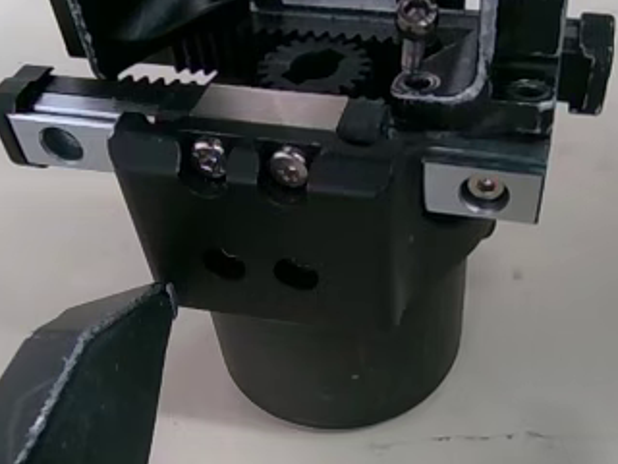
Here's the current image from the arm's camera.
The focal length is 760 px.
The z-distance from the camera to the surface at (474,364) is 0.14 metres.
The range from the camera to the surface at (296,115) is 0.09 metres.
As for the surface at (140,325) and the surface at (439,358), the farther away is the surface at (439,358).
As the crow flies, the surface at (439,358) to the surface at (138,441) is 0.06 metres.
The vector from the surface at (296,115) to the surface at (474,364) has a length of 0.07 metres.
